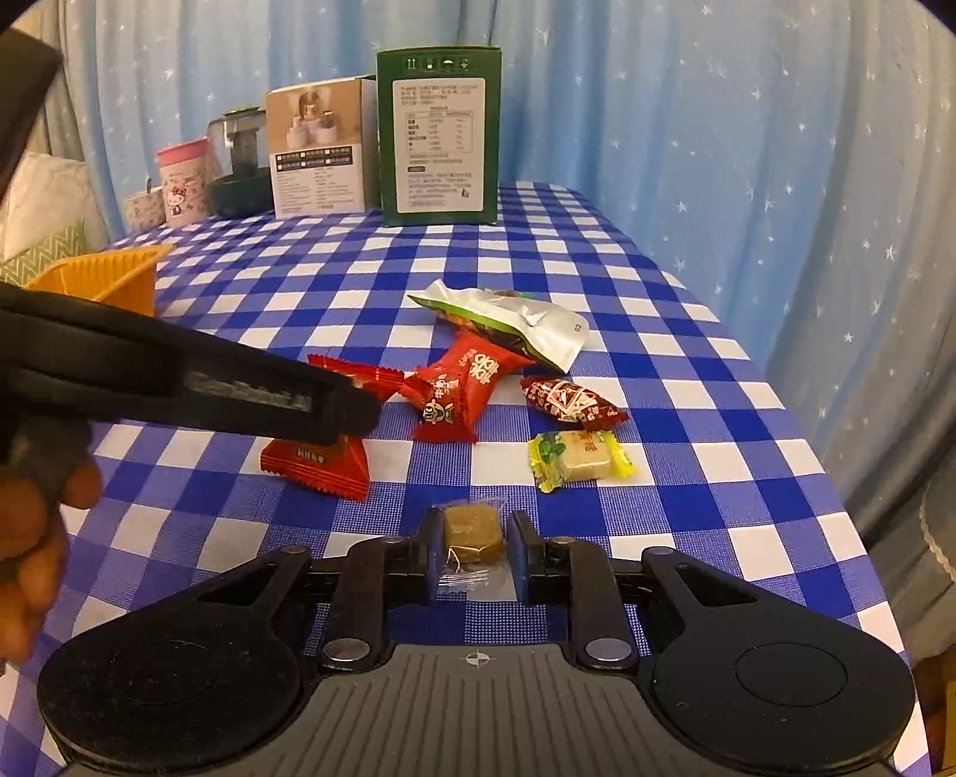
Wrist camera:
[request] Counting the pink cartoon cup and the yellow-green wrapped sweet, how many lie further left in the image than the yellow-green wrapped sweet: none or one?
[reply] One
[request] Were the wrist camera rolled upside down about its lens axis, would the dark green jar show up to the left or right of the dark red patterned candy seen at <571, 404>?
[reply] Right
[request] Poking the dark green jar so it drifts away from the silver-and-green pouch: right or left side, as the camera sees it?
[reply] Right
[request] Discarding the one that sits lower in the picture, which of the pink cartoon cup or the silver-and-green pouch is kept?
[reply] The pink cartoon cup
